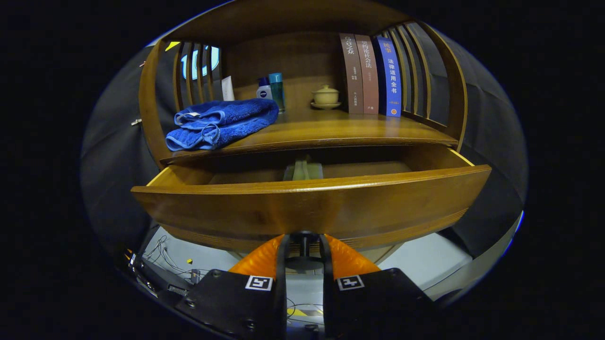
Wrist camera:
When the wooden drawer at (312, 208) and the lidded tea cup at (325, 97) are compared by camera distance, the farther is the lidded tea cup.
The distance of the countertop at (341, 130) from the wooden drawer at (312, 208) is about 13.5 centimetres.
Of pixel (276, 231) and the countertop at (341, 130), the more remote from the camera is the countertop at (341, 130).
